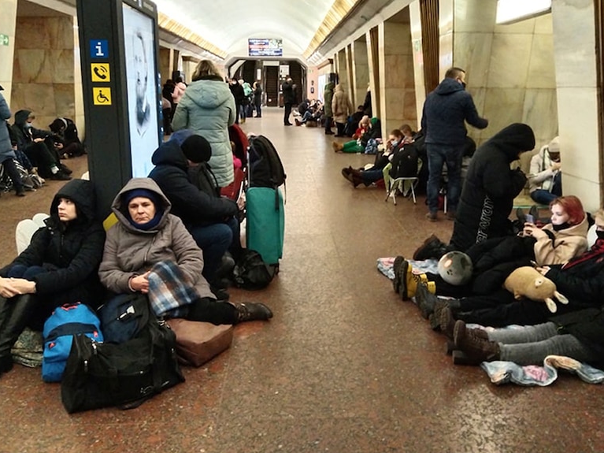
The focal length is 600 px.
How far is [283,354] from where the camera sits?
364 cm

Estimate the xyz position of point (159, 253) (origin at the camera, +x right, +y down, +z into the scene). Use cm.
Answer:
(-88, 16, 369)

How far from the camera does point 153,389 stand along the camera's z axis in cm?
311

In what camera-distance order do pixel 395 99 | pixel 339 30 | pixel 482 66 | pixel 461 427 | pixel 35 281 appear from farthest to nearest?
pixel 339 30 → pixel 395 99 → pixel 482 66 → pixel 35 281 → pixel 461 427

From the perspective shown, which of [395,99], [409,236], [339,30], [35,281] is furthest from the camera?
[339,30]

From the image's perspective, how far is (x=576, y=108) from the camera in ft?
15.9

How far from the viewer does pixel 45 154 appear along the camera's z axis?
33.1ft

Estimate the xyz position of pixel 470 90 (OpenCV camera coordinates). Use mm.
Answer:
(2318, -1862, 8157)

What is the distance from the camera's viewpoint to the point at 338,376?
338cm

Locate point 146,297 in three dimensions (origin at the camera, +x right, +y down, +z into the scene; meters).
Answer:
(-0.91, 0.41, 3.51)

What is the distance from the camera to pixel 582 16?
4.59 meters

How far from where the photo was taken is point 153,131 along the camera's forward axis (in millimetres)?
4847

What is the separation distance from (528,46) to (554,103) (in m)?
0.92

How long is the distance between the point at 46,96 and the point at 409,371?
12531 millimetres

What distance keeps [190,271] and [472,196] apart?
2418 millimetres

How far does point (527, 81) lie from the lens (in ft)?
26.9

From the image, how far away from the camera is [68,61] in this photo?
531 inches

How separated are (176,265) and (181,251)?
161 millimetres

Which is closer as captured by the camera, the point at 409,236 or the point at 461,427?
the point at 461,427

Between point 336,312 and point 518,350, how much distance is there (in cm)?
136

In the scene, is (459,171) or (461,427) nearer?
(461,427)

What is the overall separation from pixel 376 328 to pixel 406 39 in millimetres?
10442

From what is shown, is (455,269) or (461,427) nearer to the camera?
(461,427)
